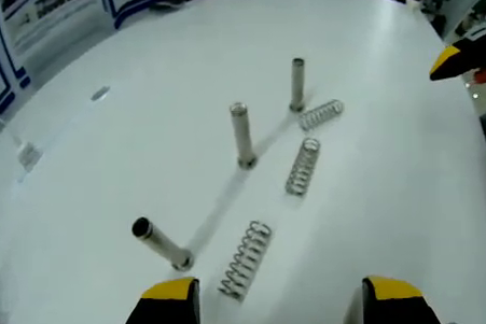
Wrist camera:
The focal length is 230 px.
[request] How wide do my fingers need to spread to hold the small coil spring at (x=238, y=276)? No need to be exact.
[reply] 2 cm.
